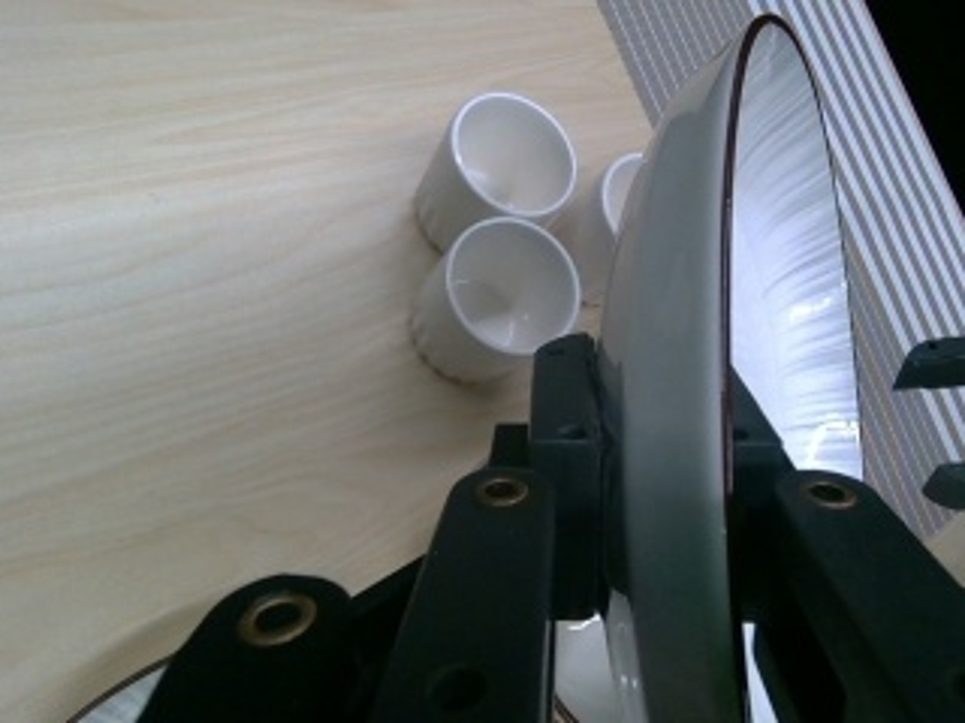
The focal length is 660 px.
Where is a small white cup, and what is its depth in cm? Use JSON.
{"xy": [502, 173], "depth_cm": 34.3}
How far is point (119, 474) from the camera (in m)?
0.26
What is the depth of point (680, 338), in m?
0.08
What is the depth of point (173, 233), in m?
0.29
